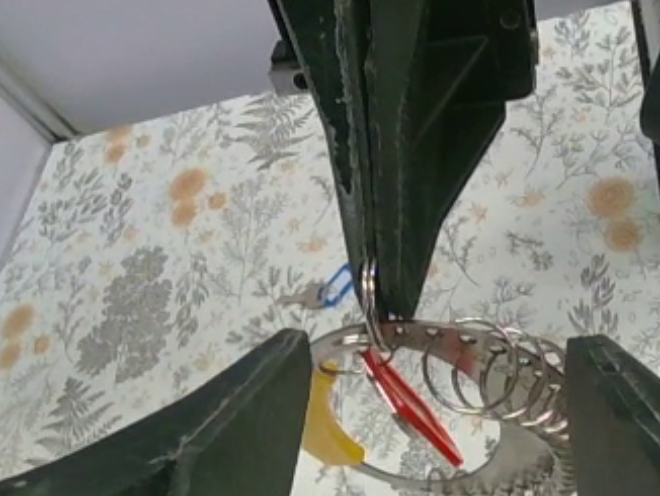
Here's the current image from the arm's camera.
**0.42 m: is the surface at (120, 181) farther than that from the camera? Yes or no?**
yes

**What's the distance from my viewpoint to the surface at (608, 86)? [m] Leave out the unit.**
0.683

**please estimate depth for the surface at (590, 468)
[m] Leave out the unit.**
0.126

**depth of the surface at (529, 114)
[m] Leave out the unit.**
0.706

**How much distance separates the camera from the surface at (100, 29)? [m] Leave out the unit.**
0.931

